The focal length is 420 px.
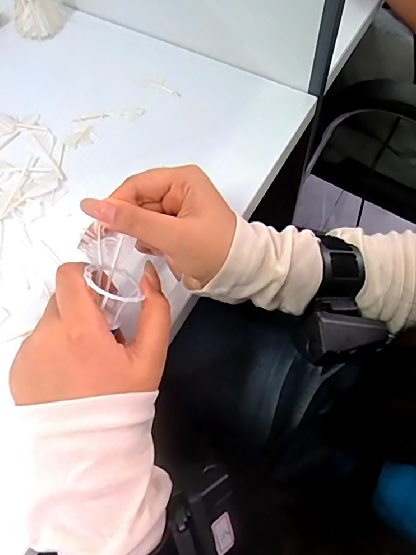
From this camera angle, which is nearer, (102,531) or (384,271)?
(102,531)

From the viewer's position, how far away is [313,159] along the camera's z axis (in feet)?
2.27

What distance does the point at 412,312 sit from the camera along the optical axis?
1.059ft

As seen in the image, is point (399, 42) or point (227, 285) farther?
point (399, 42)

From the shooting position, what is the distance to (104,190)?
0.38 meters

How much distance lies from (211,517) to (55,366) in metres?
0.14

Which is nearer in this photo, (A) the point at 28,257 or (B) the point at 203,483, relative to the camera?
(B) the point at 203,483

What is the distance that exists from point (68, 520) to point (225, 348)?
22.9 cm

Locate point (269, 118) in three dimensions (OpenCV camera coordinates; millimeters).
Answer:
(68, -175, 450)

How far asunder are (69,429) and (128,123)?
287 mm

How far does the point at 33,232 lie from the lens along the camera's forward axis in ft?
1.18

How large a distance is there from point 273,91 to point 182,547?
1.319 ft

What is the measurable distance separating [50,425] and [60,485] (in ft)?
0.10

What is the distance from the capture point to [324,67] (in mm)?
396

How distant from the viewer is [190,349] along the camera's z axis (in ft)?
1.45

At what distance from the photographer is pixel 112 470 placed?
24.7cm

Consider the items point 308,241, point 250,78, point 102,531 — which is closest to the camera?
point 102,531

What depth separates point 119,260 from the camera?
0.956 feet

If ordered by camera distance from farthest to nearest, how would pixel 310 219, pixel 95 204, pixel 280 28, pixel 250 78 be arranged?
pixel 310 219
pixel 250 78
pixel 280 28
pixel 95 204

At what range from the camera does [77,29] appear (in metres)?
0.48

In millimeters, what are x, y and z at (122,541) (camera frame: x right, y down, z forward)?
(-44, 138, 239)

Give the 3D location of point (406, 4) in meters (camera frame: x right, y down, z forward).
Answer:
(0.246, -0.339, 0.489)
